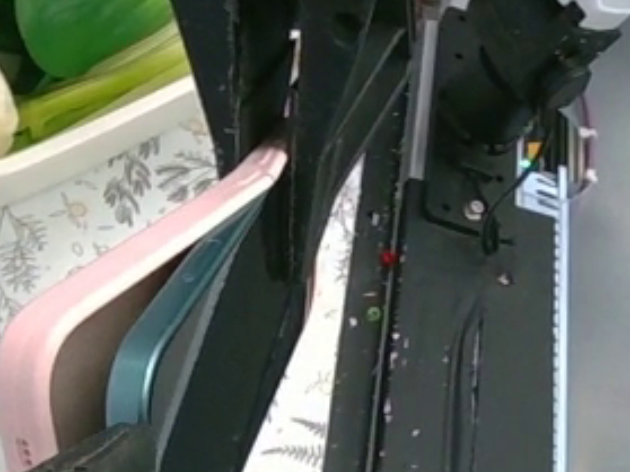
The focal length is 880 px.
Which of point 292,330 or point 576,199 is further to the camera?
point 576,199

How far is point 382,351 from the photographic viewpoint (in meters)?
0.556

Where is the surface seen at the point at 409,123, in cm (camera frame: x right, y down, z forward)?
(7.0, -8.1, 64.9)

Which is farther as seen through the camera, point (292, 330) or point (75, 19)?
point (75, 19)

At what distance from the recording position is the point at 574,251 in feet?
2.103

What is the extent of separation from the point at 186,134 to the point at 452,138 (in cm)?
19.2

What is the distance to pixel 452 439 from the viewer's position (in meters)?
0.535

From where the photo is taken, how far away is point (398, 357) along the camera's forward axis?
21.69 inches

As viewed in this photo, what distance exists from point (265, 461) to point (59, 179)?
0.652 feet

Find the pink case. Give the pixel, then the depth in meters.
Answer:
[41,357], 0.154 meters

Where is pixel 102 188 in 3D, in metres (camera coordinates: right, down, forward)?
(-0.124, -0.027, 0.544)

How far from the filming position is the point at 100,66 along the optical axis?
1.774ft

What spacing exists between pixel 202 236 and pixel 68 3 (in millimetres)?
337

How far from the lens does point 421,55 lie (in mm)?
679

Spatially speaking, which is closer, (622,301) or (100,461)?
(100,461)

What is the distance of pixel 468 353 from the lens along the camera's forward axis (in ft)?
1.866

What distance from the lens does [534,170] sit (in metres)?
0.666

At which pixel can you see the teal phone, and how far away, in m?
[154,366], 0.155 m

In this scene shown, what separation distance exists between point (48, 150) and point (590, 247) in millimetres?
392
